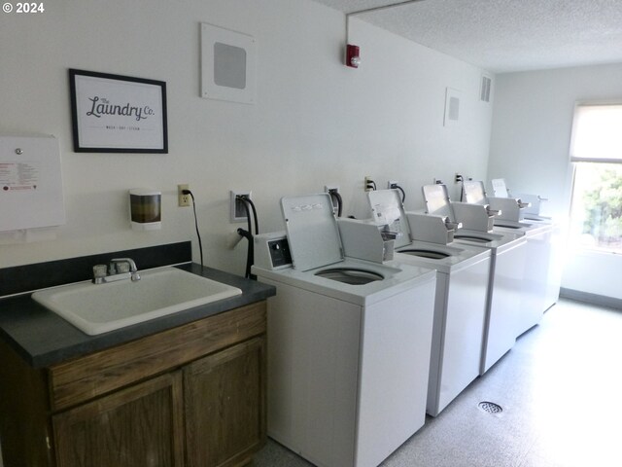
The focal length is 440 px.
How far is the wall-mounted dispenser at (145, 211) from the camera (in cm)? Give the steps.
Edge pixels: (145, 189), (145, 229)
Real span ≈ 18.5 cm
Span in the image = 229 − 189 = 40 px
Depth = focal length × real span / span in the image = 440 × 18.5 / 40 = 203.5 cm
